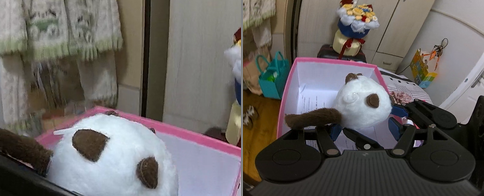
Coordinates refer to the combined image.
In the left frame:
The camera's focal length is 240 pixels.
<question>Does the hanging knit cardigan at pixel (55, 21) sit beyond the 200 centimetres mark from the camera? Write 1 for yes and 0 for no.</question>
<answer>0</answer>
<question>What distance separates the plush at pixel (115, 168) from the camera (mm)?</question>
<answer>108</answer>
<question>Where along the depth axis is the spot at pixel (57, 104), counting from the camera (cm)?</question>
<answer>149.8</answer>
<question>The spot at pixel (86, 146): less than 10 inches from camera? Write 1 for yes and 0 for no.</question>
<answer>1</answer>
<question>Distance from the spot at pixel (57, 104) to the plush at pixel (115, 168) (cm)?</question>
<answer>144.6</answer>
